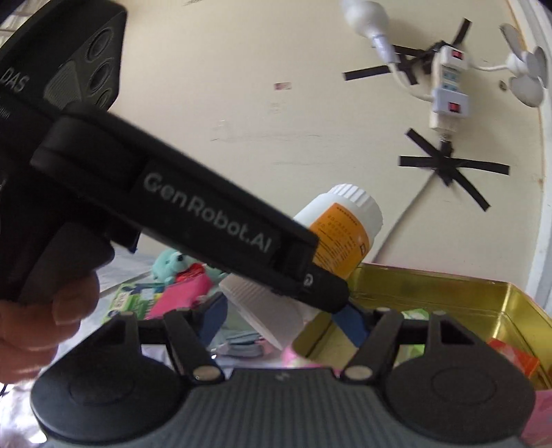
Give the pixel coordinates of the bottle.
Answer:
(342,234)

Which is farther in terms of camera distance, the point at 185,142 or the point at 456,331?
the point at 185,142

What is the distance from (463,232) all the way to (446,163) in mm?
131

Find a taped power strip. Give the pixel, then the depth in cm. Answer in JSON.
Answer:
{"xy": [449, 86], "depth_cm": 31.3}

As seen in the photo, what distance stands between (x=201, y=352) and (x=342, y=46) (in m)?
0.537

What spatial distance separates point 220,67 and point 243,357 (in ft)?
1.847

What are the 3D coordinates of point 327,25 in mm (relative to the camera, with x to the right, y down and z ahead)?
(92, -433, 382)

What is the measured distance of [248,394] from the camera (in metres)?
0.049

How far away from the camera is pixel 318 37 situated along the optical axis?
15.55 inches

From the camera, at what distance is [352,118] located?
0.418 m

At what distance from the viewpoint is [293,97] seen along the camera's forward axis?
440 millimetres

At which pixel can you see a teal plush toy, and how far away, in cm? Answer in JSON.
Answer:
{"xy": [173, 262], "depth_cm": 37.7}

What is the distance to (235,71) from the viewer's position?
1.509 ft

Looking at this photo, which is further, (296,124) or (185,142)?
(185,142)

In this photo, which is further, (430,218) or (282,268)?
(430,218)

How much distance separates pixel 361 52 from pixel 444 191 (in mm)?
306

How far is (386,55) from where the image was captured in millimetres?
314

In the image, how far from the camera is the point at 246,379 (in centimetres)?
5.5

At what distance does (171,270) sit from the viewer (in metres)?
0.380

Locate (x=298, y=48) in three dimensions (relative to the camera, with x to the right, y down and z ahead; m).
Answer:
(0.031, -0.382, 0.413)
